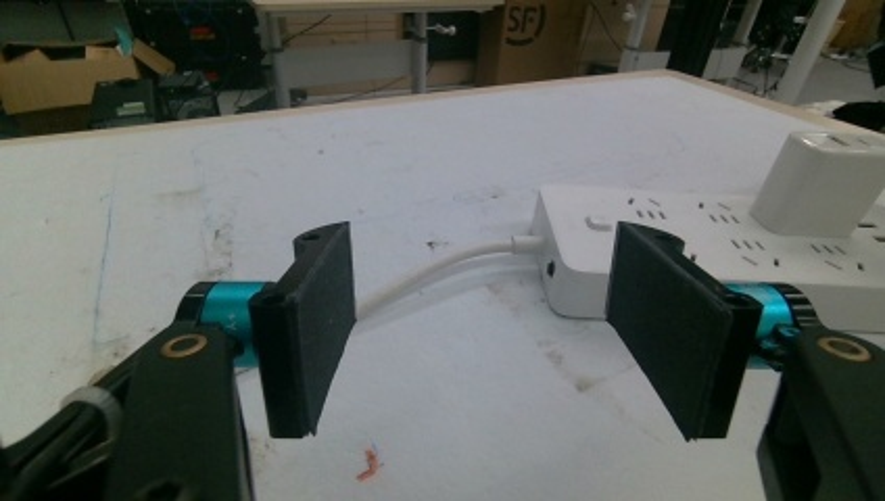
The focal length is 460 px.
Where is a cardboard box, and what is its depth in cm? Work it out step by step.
Location: (529, 30)
Edge pixels: (481, 42), (579, 42)
Size in the image = 579 - 481 = 98 px
True size ≈ 56.8 cm
Depth = focal length × true size / size in the image = 460 × 56.8 / 98 = 266.6 cm
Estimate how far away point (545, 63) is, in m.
2.61
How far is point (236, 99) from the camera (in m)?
2.38
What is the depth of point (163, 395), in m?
0.06
